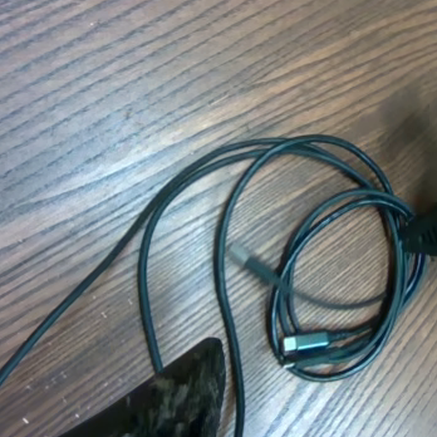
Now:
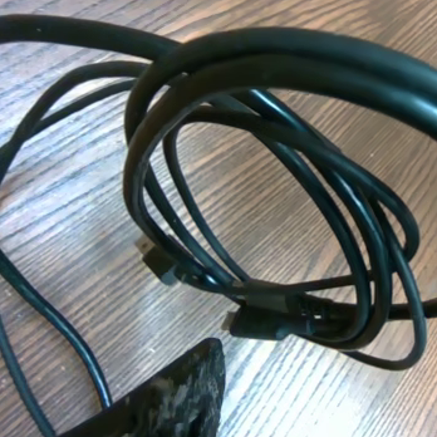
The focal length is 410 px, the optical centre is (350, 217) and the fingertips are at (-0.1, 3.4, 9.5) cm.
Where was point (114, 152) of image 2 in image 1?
[224, 182]
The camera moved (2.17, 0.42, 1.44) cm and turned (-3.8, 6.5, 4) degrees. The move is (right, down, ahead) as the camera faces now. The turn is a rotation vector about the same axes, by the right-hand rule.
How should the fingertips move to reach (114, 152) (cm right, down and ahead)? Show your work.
In image 1: (224, 182)
Lens distortion: small
Without the rotation = (224, 182) rotated by (3.8, -6.5, -4) degrees = (167, 163)
Parallax in x = 167 − 114 = 53 px
Pixels from centre = 167 − 350 = -183 px
Depth = (focal length × move right − pixels from centre × move ahead) / parallax = (410 × 2.17 − (-183) × 1.44) / 53 = (889.7 − (-263.52)) / 53 = 1153.22 / 53 = 21.8 cm
Right of the camera = (x − centre x) × depth / focal length = (114 − 350) × 21.8 / 410 = -12.5 cm
Down from the camera = (y − centre y) × depth / focal length = (152 − 217) × 21.8 / 410 = -3.5 cm
From the fingertips = (right, down, depth) − fingertips = (-12.5, -3.5, 21.8) − (-0.1, 3.4, 9.5) = (-12.4, -6.9, 12.3) cm
Is that point where the fingertips would close? no
